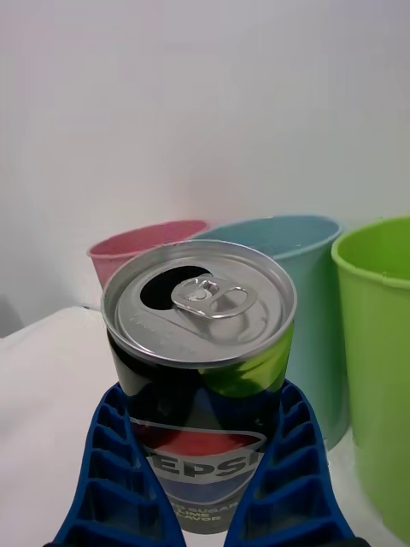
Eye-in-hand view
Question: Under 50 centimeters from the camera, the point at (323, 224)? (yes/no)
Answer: Yes.

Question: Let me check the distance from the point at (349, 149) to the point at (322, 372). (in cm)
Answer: Straight line: 22.1 centimeters.

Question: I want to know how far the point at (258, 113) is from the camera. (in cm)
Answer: Looks like 38.0 centimeters.

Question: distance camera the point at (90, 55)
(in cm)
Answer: About 50.7 centimeters.

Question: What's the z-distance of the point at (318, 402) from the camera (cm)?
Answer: Close to 31.5 centimeters.

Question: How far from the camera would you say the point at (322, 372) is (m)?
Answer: 0.304 meters.

